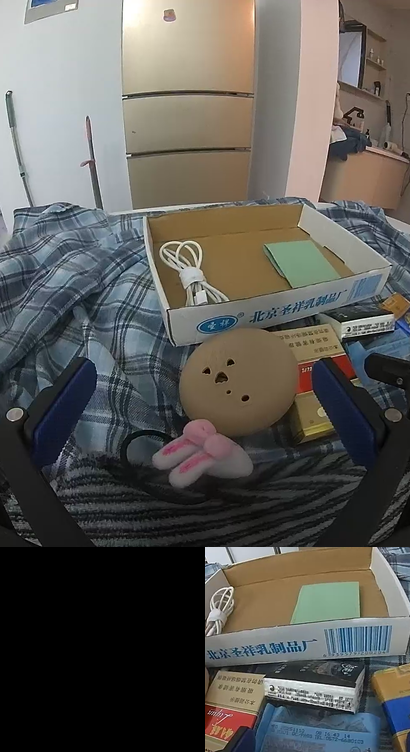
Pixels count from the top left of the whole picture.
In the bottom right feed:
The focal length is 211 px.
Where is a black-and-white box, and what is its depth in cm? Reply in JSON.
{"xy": [316, 686], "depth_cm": 13.0}
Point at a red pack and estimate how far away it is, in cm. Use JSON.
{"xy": [223, 717], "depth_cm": 13.6}
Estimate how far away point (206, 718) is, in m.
0.136
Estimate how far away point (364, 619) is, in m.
0.140
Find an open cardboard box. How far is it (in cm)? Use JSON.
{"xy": [295, 645], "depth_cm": 15.8}
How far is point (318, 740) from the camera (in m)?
0.115
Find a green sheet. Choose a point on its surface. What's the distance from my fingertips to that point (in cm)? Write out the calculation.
Where the fingertips would meet: pixel (330, 729), depth ≈ 12.9 cm
Green sheet: pixel (328, 604), depth ≈ 21.7 cm
Ahead = object depth - fingertip depth = 21.7 - 12.9 = 8.8 cm
Right of the fingertips ≈ -0.1 cm
Down from the fingertips ≈ -10.8 cm
Distance = √(ahead² + right² + down²) = √(8.8² + (-0.1)² + (-10.8)²) = 13.9 cm
